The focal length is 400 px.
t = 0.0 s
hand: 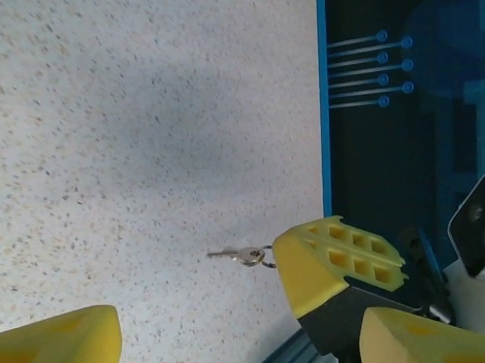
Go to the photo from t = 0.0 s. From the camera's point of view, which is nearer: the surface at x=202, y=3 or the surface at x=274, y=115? The surface at x=202, y=3 is in front.
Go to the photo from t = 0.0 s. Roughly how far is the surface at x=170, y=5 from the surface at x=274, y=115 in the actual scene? I'd say 8.5 inches.
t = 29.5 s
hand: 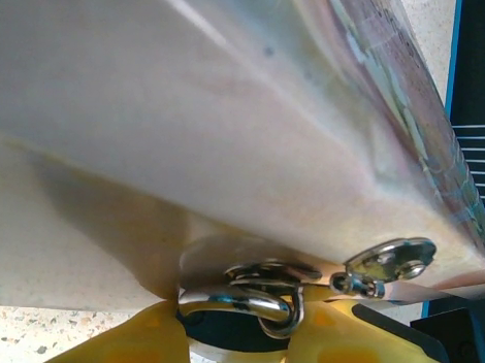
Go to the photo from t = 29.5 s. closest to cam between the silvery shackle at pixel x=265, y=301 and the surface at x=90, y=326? Should be the silvery shackle at pixel x=265, y=301.
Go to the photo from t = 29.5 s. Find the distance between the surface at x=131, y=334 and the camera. Estimated at 2.9 inches.
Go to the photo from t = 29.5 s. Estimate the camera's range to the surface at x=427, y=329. Maybe 6.2 inches.
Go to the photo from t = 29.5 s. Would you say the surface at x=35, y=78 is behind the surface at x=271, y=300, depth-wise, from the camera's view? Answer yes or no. no
